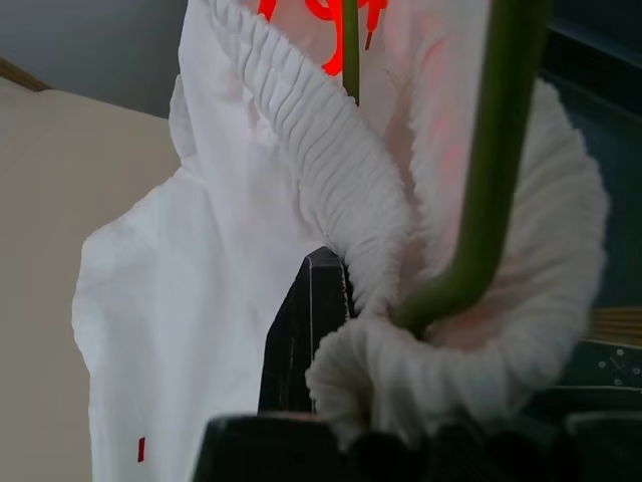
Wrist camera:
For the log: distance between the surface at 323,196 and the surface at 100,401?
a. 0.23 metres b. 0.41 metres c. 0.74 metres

a

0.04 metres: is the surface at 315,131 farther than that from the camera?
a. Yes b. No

a

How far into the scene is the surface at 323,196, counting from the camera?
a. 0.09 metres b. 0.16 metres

a

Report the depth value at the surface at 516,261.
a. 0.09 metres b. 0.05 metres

a

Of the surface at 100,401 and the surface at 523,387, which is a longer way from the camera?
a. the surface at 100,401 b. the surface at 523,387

a

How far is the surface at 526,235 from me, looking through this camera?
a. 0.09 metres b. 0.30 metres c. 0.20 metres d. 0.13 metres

a

